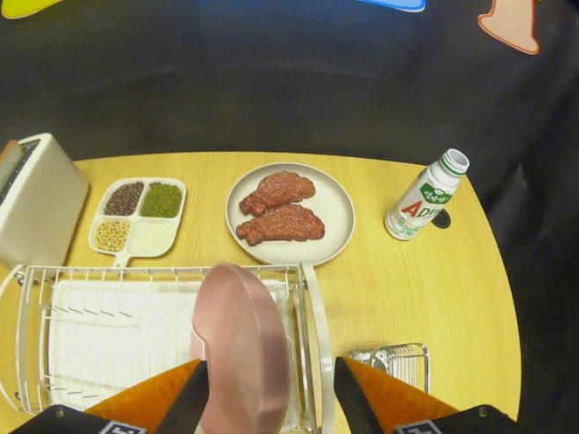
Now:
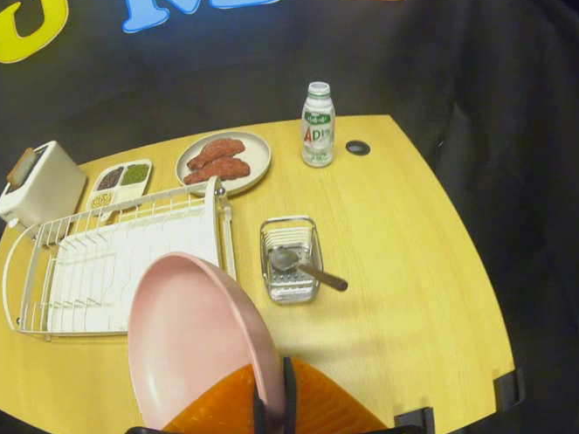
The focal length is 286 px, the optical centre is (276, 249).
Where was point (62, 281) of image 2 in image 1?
[63, 347]
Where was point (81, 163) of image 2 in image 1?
[81, 160]
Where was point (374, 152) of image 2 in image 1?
[454, 225]
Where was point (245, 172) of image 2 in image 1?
[319, 234]
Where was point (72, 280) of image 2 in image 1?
[79, 351]
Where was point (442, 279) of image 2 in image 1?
[492, 381]
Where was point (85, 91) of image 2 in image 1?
[105, 66]
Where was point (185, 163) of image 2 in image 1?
[237, 202]
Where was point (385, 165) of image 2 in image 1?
[463, 243]
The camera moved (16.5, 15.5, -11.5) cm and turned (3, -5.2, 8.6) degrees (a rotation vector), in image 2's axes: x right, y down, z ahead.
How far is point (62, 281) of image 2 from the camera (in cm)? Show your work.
Match in image 1: (63, 347)
Lens distortion: too large to triangulate
Depth by eye ~ 45.0 cm
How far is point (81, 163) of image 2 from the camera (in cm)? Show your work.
Match in image 1: (81, 160)
Lens distortion: too large to triangulate
Depth by eye ~ 68.2 cm
